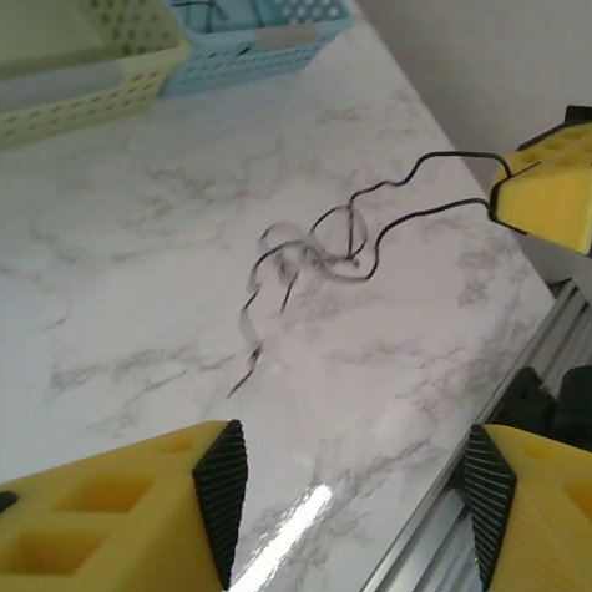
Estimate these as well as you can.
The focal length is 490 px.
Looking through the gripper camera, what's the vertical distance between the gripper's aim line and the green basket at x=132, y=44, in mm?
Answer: up 62 millimeters
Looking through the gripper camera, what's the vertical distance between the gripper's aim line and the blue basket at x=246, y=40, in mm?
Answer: up 64 millimeters
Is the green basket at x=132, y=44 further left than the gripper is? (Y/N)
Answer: Y
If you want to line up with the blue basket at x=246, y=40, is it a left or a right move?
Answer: left
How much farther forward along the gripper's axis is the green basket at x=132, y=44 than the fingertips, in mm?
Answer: around 366 millimeters
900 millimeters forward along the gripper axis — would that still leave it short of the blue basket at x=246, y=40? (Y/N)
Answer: N
